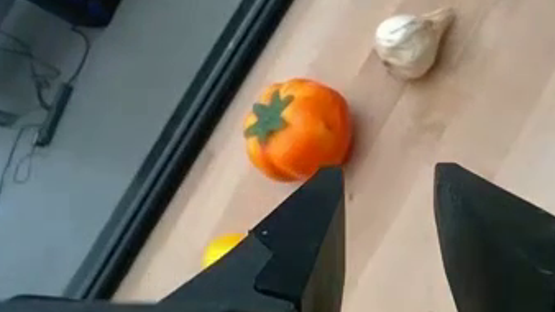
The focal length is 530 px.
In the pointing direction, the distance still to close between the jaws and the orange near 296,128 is 9.7 inches.
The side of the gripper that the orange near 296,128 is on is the left.
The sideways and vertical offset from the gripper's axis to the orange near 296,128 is 1.5 inches left and 3.6 inches down.
